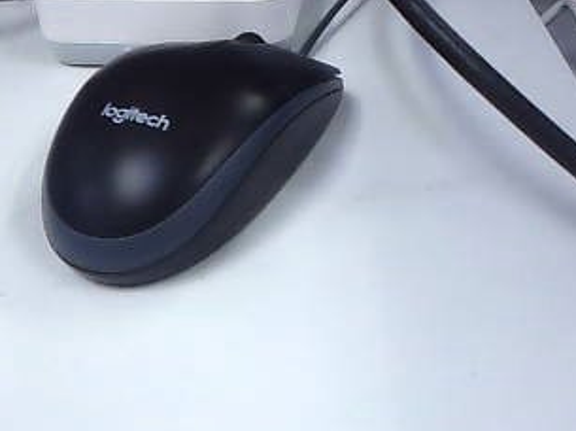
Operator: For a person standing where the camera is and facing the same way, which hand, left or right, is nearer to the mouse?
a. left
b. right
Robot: a
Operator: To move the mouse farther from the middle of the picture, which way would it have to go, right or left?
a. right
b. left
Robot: b
